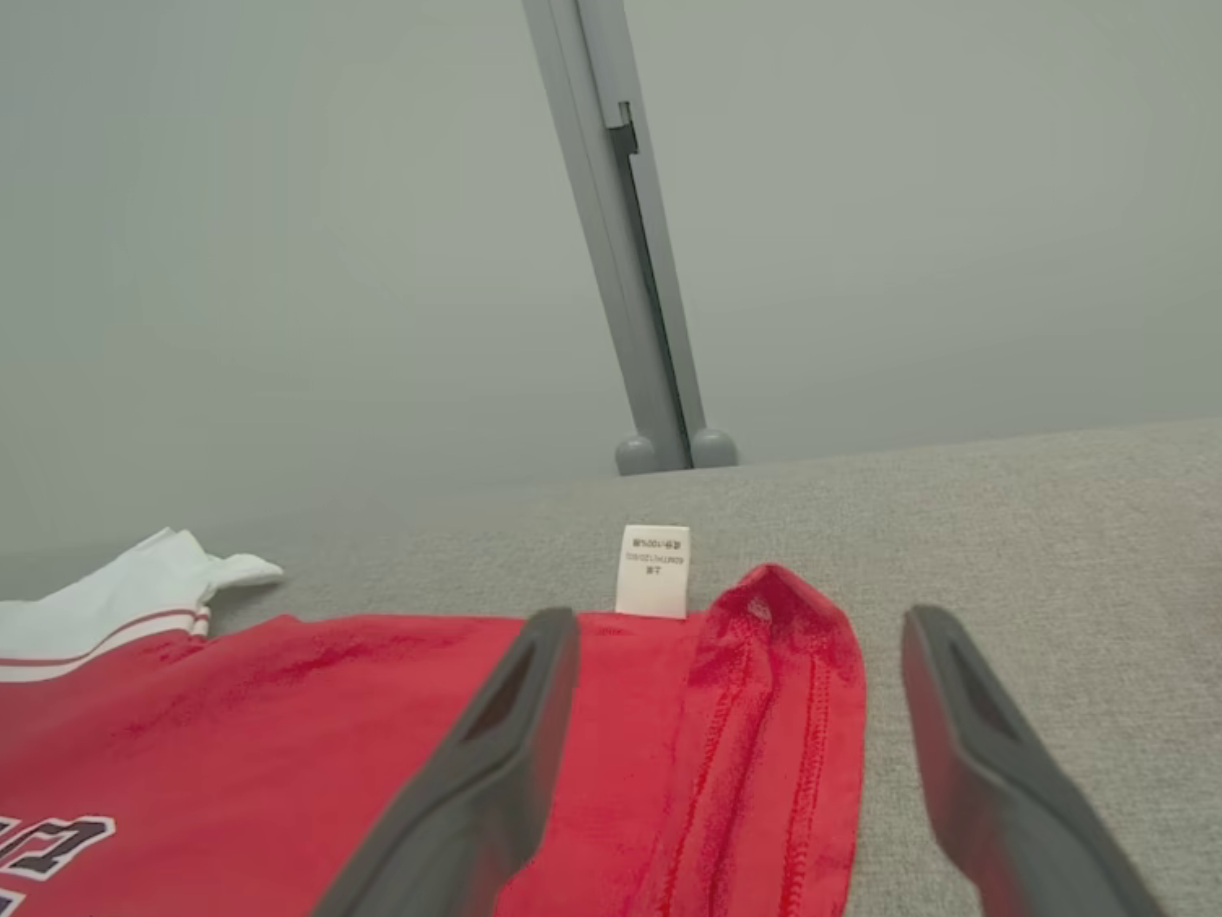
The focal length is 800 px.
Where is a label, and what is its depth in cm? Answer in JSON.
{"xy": [658, 543], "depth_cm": 27.3}
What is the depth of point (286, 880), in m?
0.211
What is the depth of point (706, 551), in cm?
32.4
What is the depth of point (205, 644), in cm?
30.2
